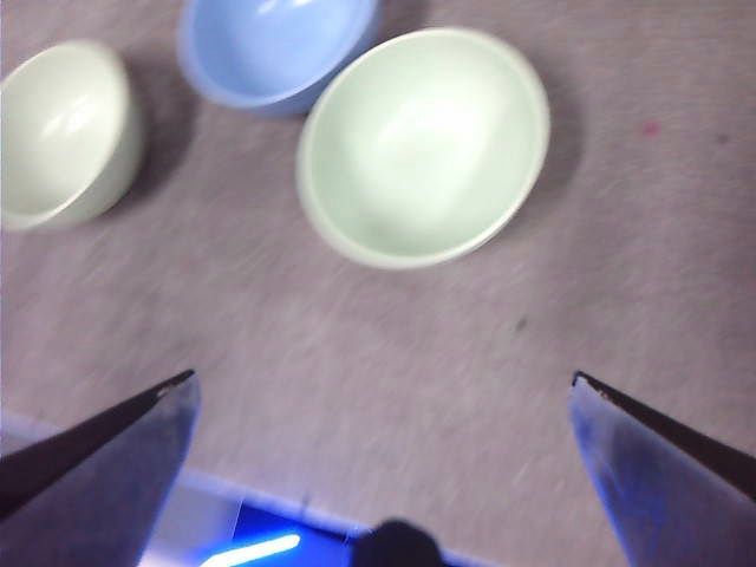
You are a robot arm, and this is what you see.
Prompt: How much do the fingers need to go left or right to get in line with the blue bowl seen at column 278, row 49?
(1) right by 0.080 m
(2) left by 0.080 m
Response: 2

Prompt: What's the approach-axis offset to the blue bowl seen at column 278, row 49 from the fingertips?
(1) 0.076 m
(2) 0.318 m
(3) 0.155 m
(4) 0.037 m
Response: 2

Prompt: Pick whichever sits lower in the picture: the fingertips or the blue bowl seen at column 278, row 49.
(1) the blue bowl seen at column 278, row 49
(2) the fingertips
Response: 2

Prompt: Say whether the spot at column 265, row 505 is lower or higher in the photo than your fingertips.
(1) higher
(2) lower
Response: 2

